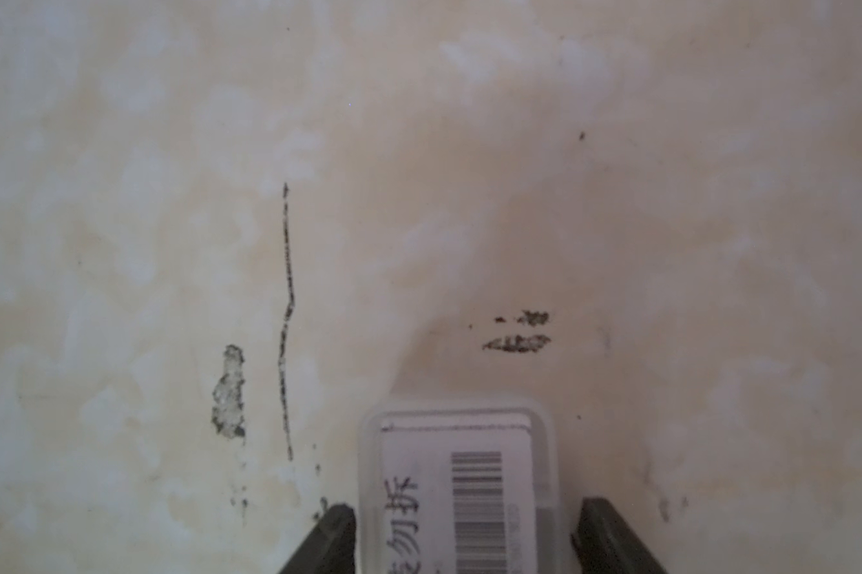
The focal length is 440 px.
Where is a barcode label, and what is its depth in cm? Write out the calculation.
Location: (457, 471)
Edge pixels: (385, 556), (536, 549)
Apparent span = √((536 − 385)² + (556 − 549)²) = 151 px
Actual span ≈ 3.1 cm
Distance = focal length × actual span / apparent span = 440 × 3.1 / 151 = 9.0 cm
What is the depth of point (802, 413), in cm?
9.4
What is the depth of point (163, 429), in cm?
11.5
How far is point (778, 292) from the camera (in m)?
0.097
